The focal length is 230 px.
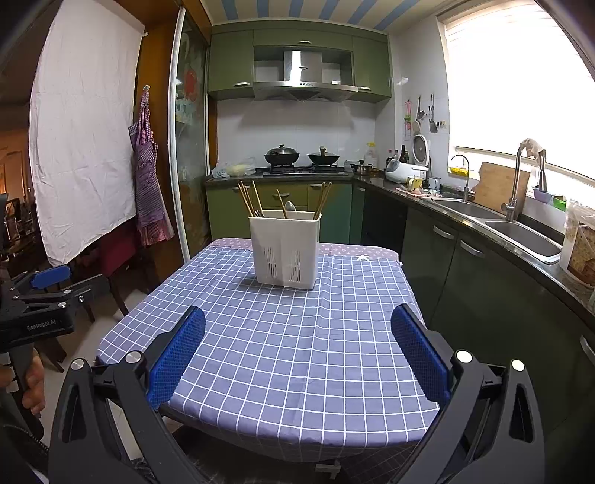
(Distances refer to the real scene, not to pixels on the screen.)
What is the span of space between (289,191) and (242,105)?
1.133 m

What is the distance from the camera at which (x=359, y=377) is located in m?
0.280

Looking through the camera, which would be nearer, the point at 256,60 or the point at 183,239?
the point at 183,239

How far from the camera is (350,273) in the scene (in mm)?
558

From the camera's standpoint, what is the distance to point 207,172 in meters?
1.939

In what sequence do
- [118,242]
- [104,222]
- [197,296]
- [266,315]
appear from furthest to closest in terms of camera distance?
[118,242] > [104,222] > [197,296] > [266,315]

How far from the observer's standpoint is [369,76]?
166.8 cm

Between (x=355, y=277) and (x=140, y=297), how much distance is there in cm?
180.8

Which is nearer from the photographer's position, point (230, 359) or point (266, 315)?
point (230, 359)

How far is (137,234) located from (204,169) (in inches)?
33.06

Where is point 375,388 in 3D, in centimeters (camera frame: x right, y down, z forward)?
(11.1, 19.7, 25.9)

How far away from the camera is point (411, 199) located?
3.436 feet

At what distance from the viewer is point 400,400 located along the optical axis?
23.2 cm

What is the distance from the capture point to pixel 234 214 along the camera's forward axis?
193.5 cm

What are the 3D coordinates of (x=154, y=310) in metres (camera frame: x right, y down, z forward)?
(-0.301, 0.139, 0.408)

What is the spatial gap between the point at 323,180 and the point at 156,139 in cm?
134.8

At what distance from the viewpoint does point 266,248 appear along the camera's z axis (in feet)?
1.556

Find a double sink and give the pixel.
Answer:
(520,231)
